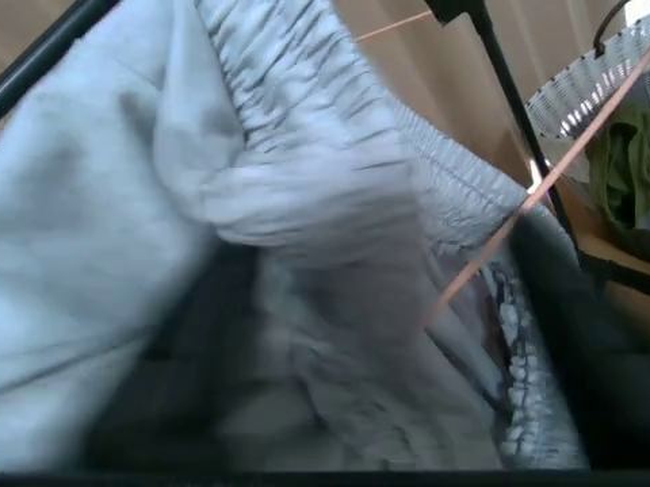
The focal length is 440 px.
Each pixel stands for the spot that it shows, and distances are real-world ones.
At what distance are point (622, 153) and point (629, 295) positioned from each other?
1.470 ft

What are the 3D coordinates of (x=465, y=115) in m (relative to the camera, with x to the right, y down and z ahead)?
(0.363, -0.330, 1.131)

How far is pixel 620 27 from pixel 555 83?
158 mm

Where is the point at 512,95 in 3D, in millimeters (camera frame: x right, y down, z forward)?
(351, -277, 812)

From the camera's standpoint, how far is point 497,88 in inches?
45.91

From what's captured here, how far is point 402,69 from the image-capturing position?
97.4cm

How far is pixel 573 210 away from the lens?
123.3 cm

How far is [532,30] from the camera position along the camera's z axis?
117.9 cm

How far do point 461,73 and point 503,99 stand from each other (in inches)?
7.44

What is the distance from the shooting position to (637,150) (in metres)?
0.751

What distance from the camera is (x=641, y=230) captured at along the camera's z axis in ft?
3.224

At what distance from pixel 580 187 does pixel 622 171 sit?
128mm

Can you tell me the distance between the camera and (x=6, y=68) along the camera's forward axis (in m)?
0.619

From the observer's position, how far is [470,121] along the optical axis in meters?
1.150

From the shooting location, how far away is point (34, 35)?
0.621m

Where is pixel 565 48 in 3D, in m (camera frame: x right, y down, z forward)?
(0.712, -0.579, 1.276)
